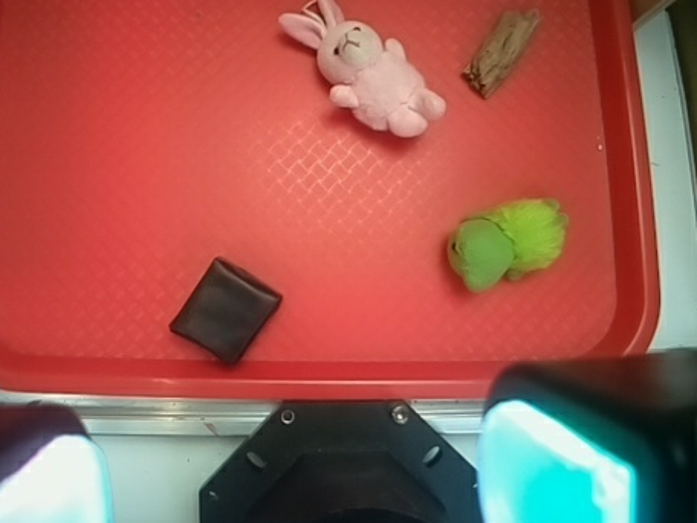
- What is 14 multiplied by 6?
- 14 multiplied by 6 is 84.
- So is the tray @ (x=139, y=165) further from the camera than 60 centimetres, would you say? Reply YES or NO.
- NO
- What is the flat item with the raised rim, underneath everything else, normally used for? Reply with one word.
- Carrying
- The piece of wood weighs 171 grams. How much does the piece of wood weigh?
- 171 grams
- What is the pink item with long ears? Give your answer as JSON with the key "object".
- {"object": "plush rabbit"}
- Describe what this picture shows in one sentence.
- A pink plush bunny, a piece of wood, a fuzzy green toy and a small dark leathery square item lie spread out on a red tray, with parts of a gripper at the bottom edge.
